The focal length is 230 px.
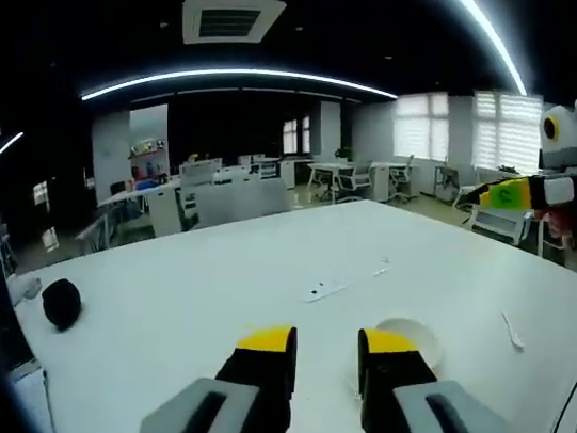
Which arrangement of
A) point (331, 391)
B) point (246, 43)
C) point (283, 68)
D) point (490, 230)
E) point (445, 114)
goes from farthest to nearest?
point (445, 114), point (283, 68), point (246, 43), point (490, 230), point (331, 391)

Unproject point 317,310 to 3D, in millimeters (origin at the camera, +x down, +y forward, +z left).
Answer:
(178, 397, -51)

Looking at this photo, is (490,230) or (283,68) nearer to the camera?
(490,230)

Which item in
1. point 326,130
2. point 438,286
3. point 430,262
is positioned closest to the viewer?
point 438,286

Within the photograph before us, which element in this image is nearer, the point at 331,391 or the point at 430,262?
the point at 331,391

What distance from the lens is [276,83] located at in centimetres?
431.2

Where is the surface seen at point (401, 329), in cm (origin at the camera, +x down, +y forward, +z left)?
(15.3, 24.9, -14.9)

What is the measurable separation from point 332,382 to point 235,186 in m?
0.925

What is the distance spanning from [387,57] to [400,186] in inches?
108.60

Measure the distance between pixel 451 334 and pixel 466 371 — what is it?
0.088 m

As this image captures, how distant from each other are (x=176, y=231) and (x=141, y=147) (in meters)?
1.682

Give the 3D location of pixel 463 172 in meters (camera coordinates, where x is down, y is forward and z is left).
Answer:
(-0.891, 3.239, -3.234)

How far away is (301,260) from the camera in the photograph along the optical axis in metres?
0.594

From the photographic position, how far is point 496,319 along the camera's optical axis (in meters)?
0.260

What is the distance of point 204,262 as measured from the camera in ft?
1.999

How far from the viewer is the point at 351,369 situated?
0.804ft

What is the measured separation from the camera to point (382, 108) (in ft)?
16.809

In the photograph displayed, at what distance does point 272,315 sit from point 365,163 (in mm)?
3751

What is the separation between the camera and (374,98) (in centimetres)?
521.7

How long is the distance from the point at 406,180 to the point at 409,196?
0.494 meters

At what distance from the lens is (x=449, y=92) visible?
10.944ft

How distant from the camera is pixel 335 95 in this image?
515.4 cm

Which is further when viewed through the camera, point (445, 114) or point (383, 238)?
point (445, 114)
